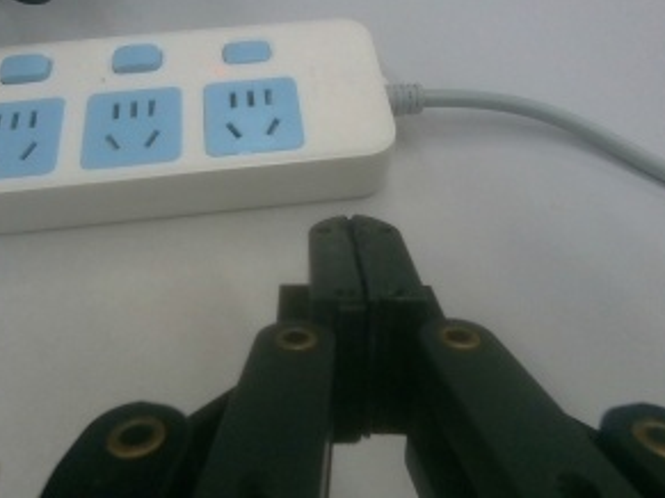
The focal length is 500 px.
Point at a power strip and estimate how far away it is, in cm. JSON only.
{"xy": [94, 131], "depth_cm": 17.4}
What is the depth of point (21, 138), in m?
0.172
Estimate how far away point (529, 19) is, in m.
0.248
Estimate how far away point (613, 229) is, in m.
0.191
